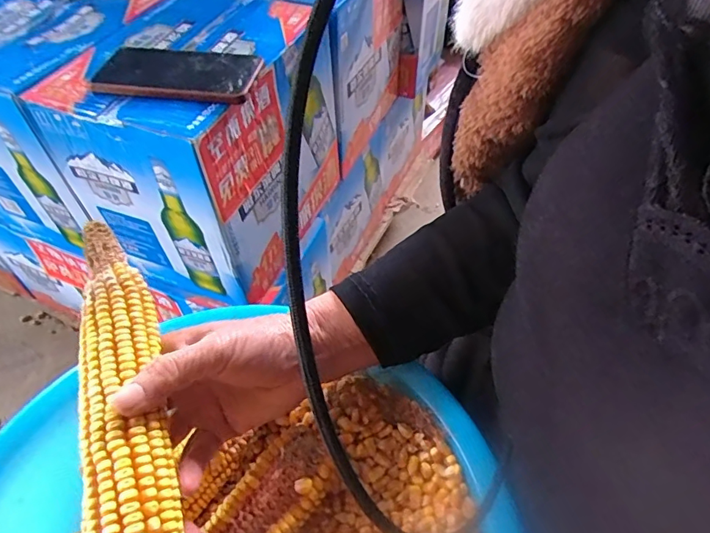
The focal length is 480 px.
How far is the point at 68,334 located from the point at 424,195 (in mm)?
879

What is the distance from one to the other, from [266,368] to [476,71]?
21.3 centimetres

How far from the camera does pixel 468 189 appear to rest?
37.9 cm

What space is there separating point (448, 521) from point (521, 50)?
0.27 metres

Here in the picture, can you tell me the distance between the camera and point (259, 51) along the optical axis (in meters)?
0.50

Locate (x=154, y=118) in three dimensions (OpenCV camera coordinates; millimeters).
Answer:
(-185, -137, 441)

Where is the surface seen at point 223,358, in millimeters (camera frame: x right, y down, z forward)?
(-77, 54, 280)

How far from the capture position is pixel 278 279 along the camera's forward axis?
644 mm

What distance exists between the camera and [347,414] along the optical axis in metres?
0.33

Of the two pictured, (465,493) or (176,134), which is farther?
(176,134)

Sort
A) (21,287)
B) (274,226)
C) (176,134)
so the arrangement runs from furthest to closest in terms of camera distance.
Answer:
(21,287) > (274,226) > (176,134)

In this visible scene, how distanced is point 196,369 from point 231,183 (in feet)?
0.88

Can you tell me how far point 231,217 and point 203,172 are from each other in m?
0.07

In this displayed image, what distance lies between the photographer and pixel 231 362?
0.28 metres

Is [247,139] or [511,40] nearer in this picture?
[511,40]

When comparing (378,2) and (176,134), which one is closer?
(176,134)

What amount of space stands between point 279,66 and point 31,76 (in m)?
0.25

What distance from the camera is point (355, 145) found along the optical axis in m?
0.78

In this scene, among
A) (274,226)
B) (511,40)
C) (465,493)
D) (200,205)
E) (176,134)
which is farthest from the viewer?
(274,226)

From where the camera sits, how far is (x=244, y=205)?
531 mm

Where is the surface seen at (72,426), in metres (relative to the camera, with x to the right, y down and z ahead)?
(-0.198, 0.113, 0.336)

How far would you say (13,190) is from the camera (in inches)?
24.25

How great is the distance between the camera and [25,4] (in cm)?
59.5
